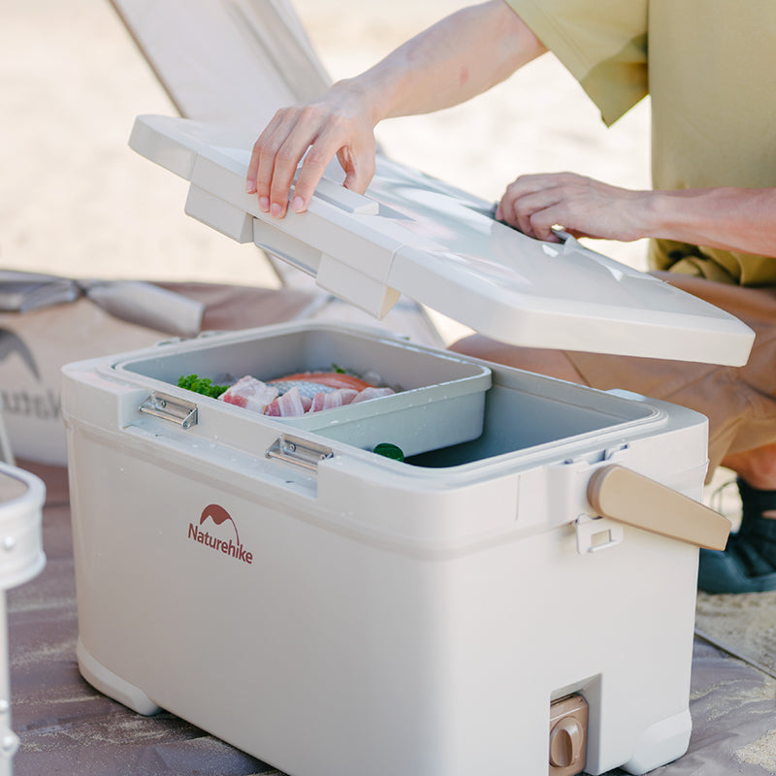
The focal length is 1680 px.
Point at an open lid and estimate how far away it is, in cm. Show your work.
Position in the image: (445, 256)
Endpoints: (130, 145), (746, 353)
Size in the image = sqrt((746 - 130)^2 + (353 - 145)^2) = 650 px
True size ≈ 51.4 cm
Distance = focal length * true size / size in the image = 1680 * 51.4 / 650 = 132.8 cm
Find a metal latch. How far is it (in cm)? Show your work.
Position in the image: (298, 451)
Endpoints: (270, 446), (330, 457)
Size in the image = sqrt((330 - 270)^2 + (457 - 446)^2) = 61 px
True size ≈ 4.7 cm
Distance = focal length * true size / size in the image = 1680 * 4.7 / 61 = 129.4 cm
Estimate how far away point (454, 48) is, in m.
1.684
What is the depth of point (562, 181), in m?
1.516
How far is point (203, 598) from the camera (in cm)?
138.7
